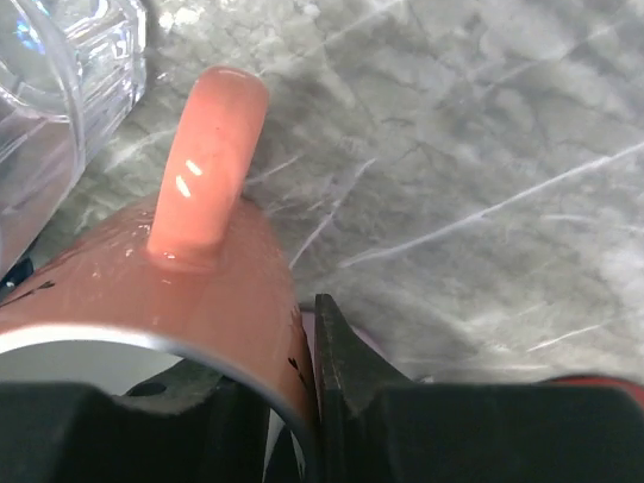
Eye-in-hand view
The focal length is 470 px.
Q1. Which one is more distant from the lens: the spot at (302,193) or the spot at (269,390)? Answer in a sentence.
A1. The spot at (302,193) is the farther one.

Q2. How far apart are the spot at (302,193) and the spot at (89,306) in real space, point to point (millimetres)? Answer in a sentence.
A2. I'd say 102 millimetres.

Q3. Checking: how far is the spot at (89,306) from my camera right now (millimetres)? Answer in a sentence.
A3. I'd estimate 80 millimetres.

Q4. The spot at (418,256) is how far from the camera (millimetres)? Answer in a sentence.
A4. The camera is 183 millimetres from the spot at (418,256).

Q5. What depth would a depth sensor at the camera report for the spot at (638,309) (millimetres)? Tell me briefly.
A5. Looks like 188 millimetres.

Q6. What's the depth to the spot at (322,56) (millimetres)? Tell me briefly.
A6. Close to 142 millimetres.

